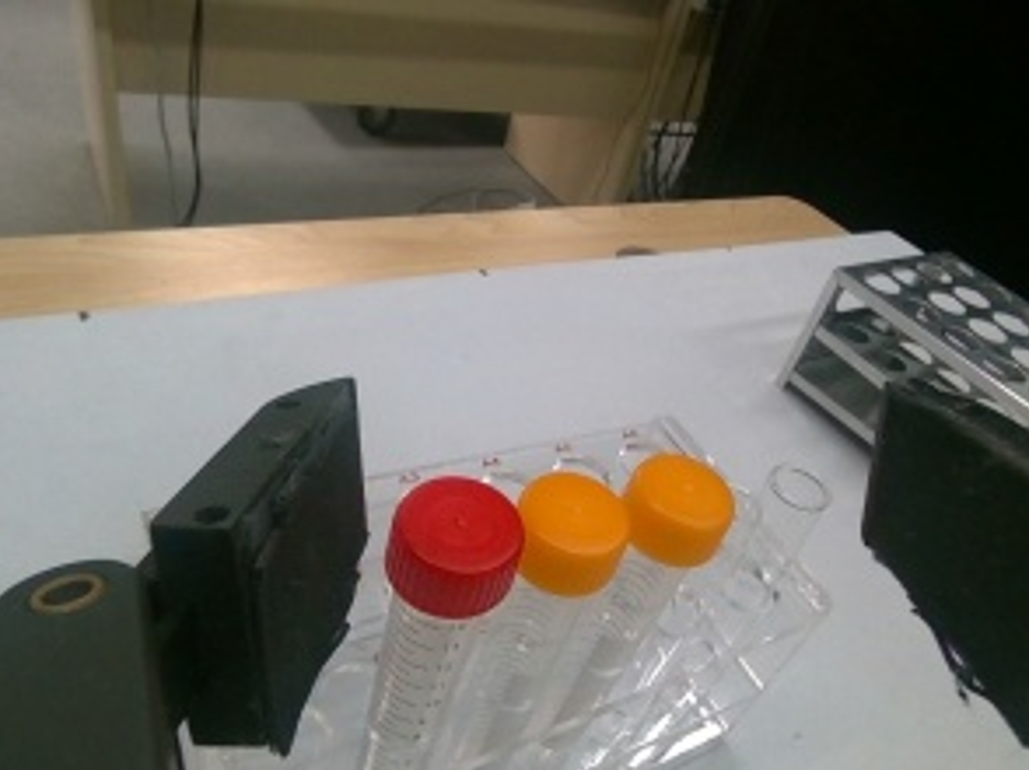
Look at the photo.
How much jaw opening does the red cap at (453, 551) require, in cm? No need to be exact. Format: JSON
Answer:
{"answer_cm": 2}
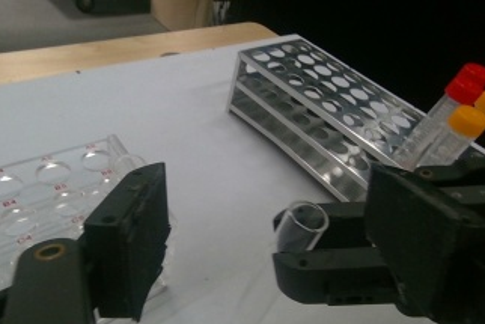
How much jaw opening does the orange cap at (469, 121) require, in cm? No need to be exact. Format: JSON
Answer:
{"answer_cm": 2}
